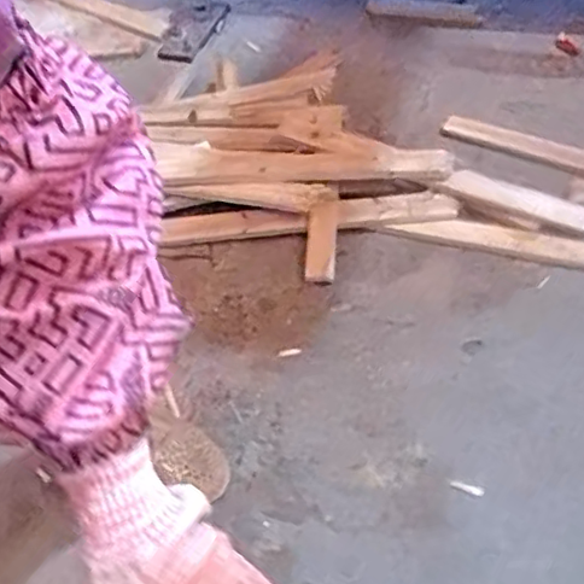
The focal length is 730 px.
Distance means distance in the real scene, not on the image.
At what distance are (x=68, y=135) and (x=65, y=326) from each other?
0.097 m

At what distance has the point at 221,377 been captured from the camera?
945 mm

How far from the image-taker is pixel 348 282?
3.288 ft

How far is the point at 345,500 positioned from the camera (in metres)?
0.834

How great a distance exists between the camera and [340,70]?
4.182 ft

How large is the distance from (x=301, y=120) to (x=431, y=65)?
1.124 feet

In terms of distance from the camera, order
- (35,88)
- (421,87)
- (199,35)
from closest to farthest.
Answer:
(35,88)
(421,87)
(199,35)

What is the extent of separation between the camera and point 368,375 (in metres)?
0.931

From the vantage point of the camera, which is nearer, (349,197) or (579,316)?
(579,316)

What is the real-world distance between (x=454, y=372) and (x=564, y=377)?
137 mm

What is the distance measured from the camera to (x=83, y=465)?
40.2cm

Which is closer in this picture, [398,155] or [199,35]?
[398,155]

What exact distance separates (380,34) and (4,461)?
100.1 centimetres

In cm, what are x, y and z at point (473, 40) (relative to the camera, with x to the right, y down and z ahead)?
(33.2, -46.0, 128.5)

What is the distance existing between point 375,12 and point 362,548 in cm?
102.9

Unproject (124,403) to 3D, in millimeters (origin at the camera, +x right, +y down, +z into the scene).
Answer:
(-86, 57, 383)

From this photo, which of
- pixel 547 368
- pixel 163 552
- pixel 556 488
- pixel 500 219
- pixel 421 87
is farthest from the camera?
pixel 421 87

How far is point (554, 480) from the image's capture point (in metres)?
0.816

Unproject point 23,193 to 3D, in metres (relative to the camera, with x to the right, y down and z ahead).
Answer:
(-0.117, -0.043, 0.321)

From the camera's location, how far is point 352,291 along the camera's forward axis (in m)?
0.995

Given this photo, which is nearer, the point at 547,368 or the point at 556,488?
the point at 556,488

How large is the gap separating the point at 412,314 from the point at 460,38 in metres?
0.611

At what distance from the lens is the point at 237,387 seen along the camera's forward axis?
0.936m
